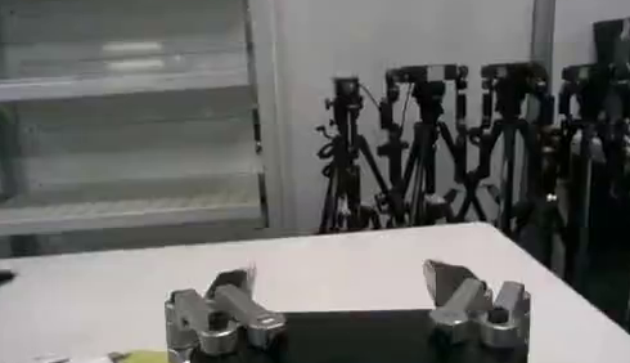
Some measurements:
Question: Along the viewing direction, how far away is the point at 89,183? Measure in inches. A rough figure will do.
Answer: about 62 inches

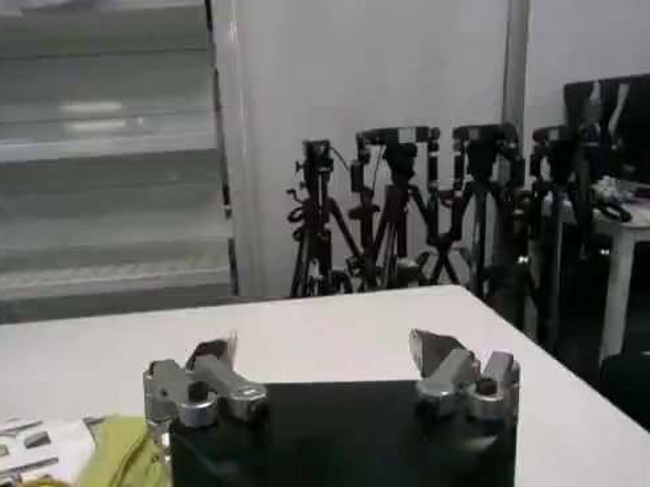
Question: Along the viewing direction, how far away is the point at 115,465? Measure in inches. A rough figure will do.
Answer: about 16 inches

